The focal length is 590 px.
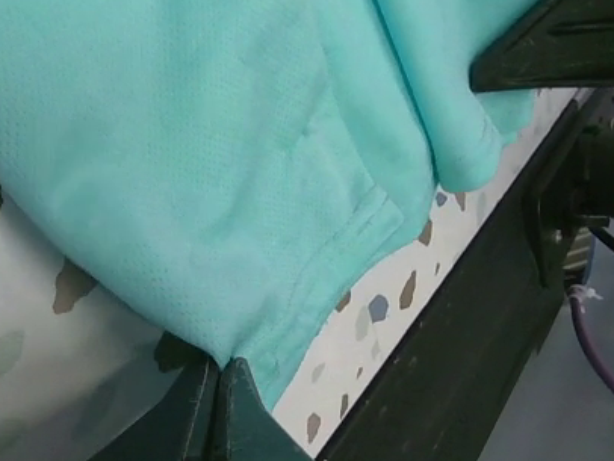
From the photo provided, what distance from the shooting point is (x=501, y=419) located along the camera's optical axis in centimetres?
36.0

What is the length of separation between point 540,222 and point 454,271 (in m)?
0.104

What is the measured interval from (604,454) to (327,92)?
57.7 cm

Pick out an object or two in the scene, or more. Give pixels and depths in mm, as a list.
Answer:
- mint fabric (138, 99): 140 mm

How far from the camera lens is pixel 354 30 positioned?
0.209 meters

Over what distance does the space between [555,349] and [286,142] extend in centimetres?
33.9

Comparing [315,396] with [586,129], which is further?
[586,129]

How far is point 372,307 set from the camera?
0.792ft

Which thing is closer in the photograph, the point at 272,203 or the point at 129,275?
the point at 129,275

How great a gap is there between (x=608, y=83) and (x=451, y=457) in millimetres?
191

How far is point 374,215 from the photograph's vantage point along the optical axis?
21.8 centimetres

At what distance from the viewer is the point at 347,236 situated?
0.207 meters

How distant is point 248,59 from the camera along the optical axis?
0.555 feet

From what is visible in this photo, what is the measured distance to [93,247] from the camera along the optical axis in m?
0.125

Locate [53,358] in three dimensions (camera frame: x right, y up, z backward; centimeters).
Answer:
(-5.8, -2.9, -12.8)

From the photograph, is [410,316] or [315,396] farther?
[410,316]

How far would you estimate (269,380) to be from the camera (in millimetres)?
174

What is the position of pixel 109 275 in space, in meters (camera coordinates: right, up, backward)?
(-0.045, -0.010, -0.129)
